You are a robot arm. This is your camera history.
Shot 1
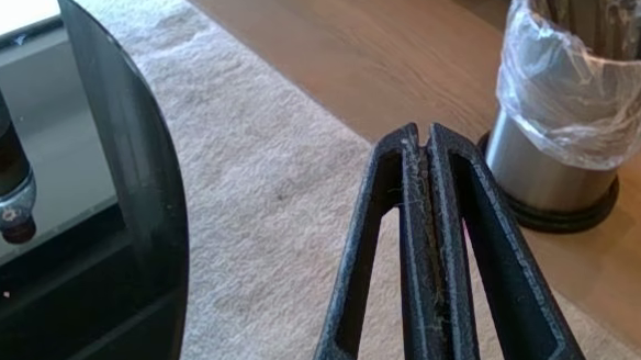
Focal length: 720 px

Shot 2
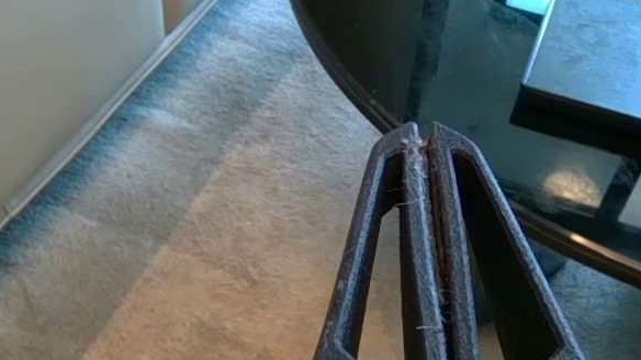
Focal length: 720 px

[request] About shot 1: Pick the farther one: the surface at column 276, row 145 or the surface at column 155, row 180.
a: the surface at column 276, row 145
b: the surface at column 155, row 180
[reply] a
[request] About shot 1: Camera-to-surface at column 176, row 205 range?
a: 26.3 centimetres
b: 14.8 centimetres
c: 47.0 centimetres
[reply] c
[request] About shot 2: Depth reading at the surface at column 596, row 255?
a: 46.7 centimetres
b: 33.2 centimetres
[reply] a
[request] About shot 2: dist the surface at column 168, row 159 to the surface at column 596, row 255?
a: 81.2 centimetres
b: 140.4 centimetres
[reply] a
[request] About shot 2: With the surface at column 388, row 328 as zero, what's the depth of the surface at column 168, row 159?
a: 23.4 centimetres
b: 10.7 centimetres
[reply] a
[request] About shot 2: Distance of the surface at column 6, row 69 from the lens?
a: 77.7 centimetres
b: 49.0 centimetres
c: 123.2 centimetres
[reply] a
